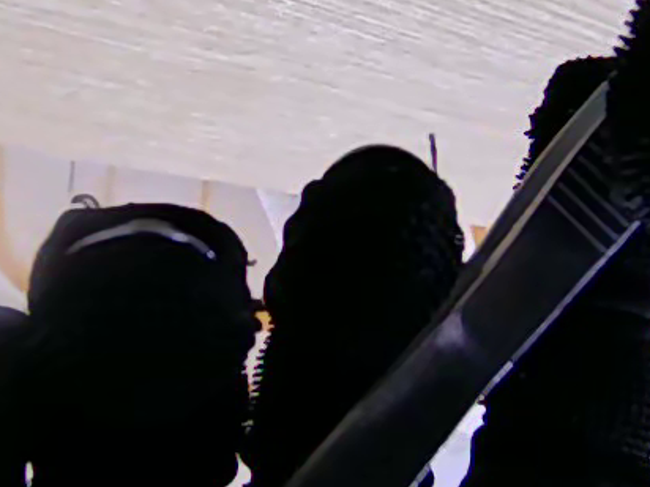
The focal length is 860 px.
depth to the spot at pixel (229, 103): 0.281 meters
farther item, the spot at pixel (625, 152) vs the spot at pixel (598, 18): The spot at pixel (598, 18)
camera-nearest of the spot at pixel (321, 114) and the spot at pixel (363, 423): The spot at pixel (363, 423)
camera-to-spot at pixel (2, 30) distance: 0.222 meters
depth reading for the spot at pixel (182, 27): 0.211 meters
